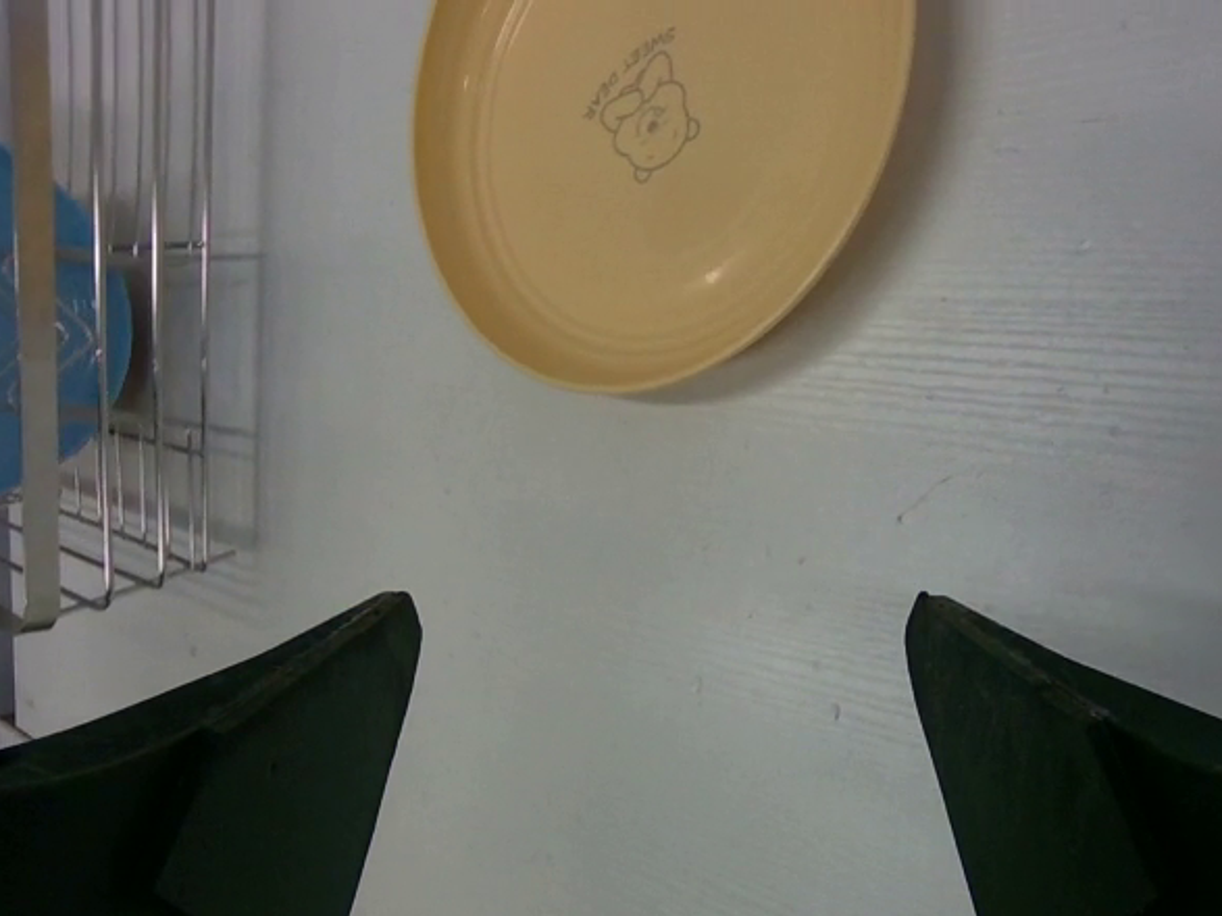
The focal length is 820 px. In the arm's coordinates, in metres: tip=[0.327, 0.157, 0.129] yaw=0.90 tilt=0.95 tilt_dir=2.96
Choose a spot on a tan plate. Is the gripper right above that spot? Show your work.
Tan plate: at (644, 171)
Going straight down, the gripper lands at: (886, 542)
Gap right in the image ≈ -0.086 m
Gap up in the image ≈ 0.128 m
Image right, in the arm's axes = (cos(yaw), sin(yaw)) = (cos(0.90), sin(0.90)) = (0.622, 0.783)
Image up, in the arm's axes = (-sin(yaw), cos(yaw)) = (-0.783, 0.622)
Move = gap right · image right + gap up · image up = -0.086 · (0.622, 0.783) + 0.128 · (-0.783, 0.622) = (-0.154, 0.012) m
Goal = tip + move = (0.327, 0.157) + (-0.154, 0.012) = (0.173, 0.169) m
Length of the move = √((-0.154)² + 0.012²) = 0.154 m
Lined up (within 0.02 m)? 0.154 ≥ 0.02, so no
